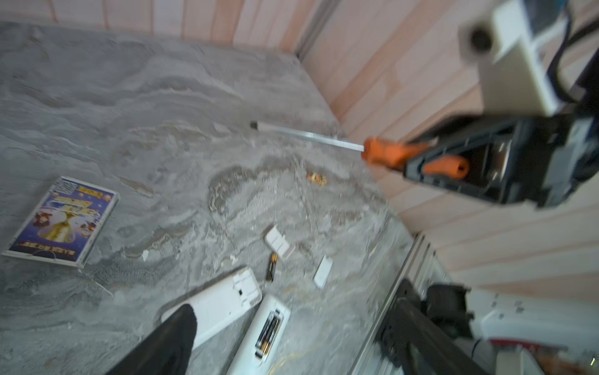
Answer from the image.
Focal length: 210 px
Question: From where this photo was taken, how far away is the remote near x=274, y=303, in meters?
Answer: about 0.326 m

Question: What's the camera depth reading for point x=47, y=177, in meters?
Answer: about 0.255 m

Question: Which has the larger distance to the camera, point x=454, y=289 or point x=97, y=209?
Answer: point x=454, y=289

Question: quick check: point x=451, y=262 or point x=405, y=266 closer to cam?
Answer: point x=405, y=266

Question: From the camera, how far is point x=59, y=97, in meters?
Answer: about 0.295 m

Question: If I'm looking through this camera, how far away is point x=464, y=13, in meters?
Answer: about 0.493 m

